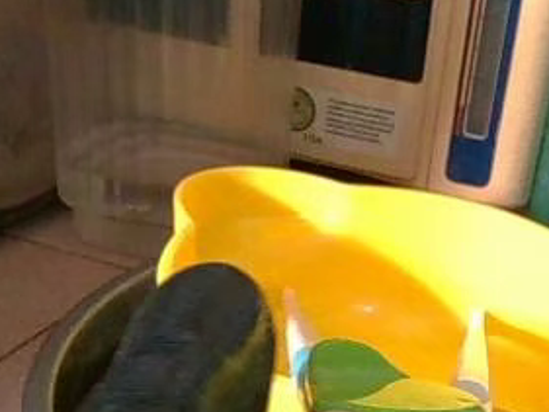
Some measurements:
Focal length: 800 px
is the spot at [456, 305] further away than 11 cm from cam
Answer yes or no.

yes

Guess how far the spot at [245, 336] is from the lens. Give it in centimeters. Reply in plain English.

Estimated at 9.0 cm.

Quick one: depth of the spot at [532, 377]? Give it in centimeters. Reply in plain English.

It's about 20.2 cm away.

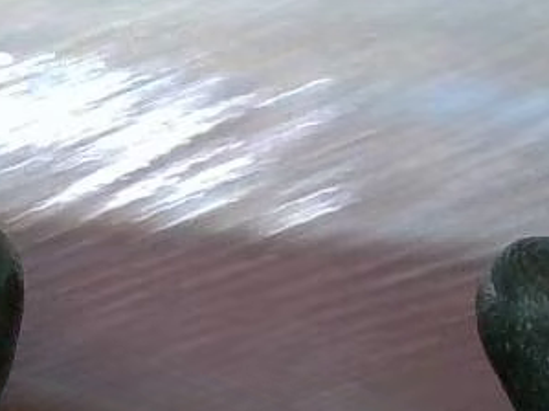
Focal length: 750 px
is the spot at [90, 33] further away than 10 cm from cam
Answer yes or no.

yes

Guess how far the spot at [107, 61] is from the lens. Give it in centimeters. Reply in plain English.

Estimated at 27.3 cm.

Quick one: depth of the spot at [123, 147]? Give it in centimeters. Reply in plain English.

It's about 27.2 cm away.

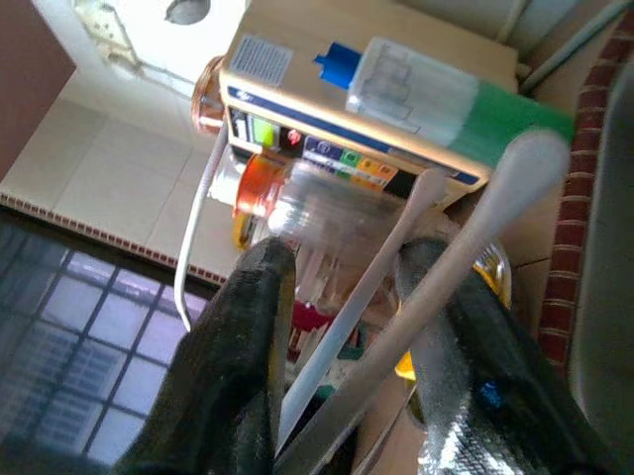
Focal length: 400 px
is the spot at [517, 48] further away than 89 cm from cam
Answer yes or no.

no

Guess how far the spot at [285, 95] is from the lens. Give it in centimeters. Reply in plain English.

Estimated at 35.5 cm.

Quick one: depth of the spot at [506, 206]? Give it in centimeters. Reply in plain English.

It's about 7.4 cm away.

